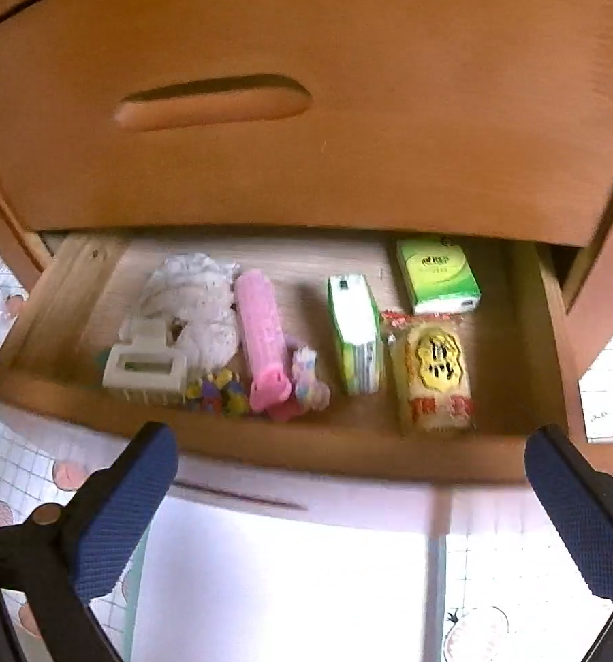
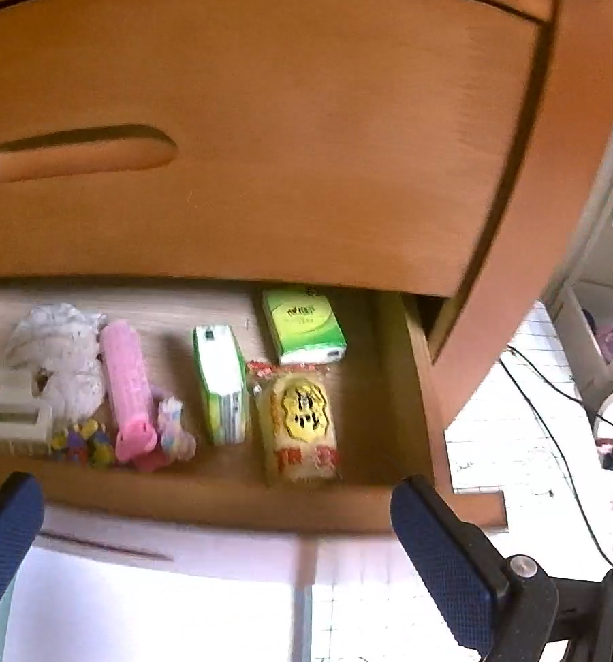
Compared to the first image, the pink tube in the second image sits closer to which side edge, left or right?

left

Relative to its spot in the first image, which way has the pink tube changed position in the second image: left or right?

left

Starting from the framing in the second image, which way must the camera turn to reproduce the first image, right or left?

left

